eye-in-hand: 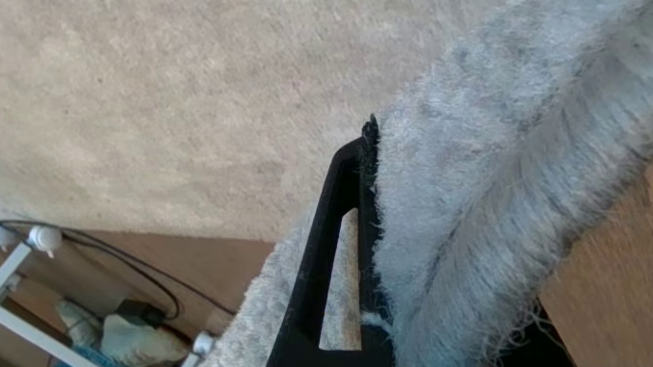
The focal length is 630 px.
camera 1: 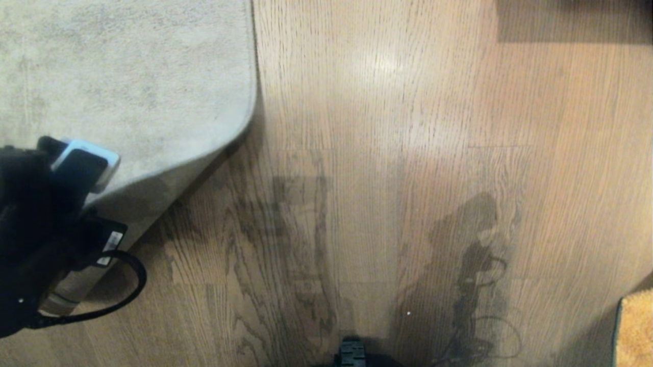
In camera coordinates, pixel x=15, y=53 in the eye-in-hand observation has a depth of 59 centimetres.
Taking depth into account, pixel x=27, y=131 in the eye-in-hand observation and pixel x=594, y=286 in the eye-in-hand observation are 63 centimetres apart.
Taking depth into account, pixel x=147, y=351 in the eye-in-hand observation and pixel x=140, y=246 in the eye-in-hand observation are 40 centimetres apart.
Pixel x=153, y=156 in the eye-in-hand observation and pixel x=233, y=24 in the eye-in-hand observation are 26 centimetres apart.
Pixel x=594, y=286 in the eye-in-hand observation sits 46 centimetres from the camera.
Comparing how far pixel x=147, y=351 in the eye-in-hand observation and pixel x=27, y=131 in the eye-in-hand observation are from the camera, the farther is pixel x=147, y=351 in the eye-in-hand observation.
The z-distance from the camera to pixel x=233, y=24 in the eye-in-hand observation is 41 centimetres.
